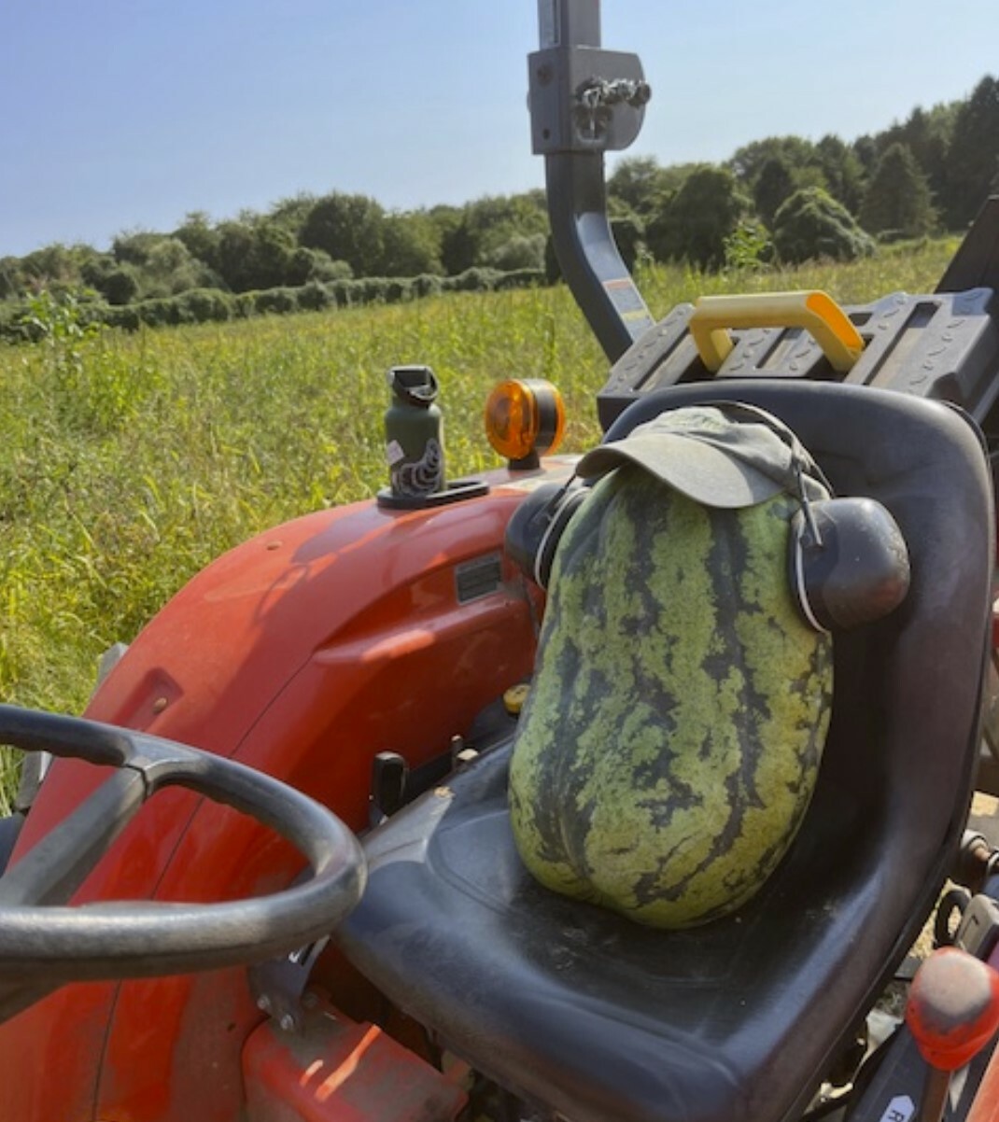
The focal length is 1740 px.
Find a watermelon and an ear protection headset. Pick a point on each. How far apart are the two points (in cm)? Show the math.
Watermelon: at (668, 707), depth ≈ 151.6 cm
Ear protection headset: at (820, 539), depth ≈ 150.3 cm
Gap in the image plane ≈ 19.5 cm
Depth gap = 151.6 - 150.3 = 1.3 cm
Total distance = sqrt(gap in the image plane^2 + depth gap^2) = sqrt(19.5^2 + 1.3^2) = 19.5 cm
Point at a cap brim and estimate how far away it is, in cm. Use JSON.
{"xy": [686, 469], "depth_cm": 151.2}
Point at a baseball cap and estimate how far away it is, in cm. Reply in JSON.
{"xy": [713, 455], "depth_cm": 154.6}
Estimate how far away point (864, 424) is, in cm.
168.7
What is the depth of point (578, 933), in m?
1.537
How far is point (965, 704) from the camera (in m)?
1.573
